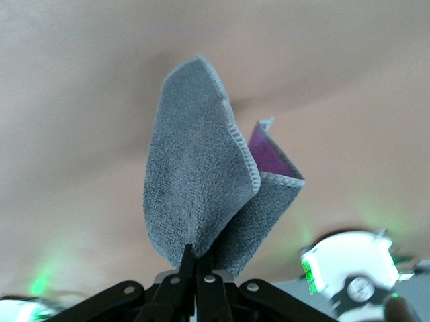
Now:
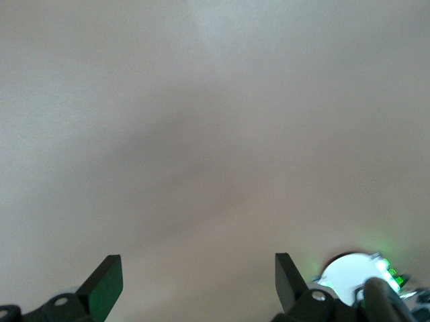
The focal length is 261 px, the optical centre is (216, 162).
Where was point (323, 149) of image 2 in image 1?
[353, 114]
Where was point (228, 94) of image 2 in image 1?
[207, 14]
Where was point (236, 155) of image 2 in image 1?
hidden
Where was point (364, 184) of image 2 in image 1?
[397, 162]
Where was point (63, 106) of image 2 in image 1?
out of view
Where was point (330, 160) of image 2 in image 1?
[359, 130]
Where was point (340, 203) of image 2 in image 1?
[357, 181]
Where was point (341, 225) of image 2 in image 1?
[350, 203]
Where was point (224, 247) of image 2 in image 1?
hidden
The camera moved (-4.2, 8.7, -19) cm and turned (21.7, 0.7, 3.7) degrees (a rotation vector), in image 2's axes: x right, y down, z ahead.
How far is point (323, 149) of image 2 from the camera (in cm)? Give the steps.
Match in image 1: (353, 114)
Lens distortion: small
Without the rotation = (353, 114) rotated by (-21.7, -0.7, -3.7) degrees = (348, 205)
Parallax in y = 205 - 149 = 56 px
Pixels from centre = 205 - 162 = 43 px
Depth = (focal length · move down - pixels from centre · move ahead) / parallax = (261 · 8.7 - 43 · (-19)) / 56 = (2270.7 - (-817)) / 56 = 3087.7 / 56 = 55.1 cm
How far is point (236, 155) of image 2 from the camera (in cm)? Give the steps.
Match in image 1: hidden, so can't triangulate
Estimated depth ≈ 54.9 cm
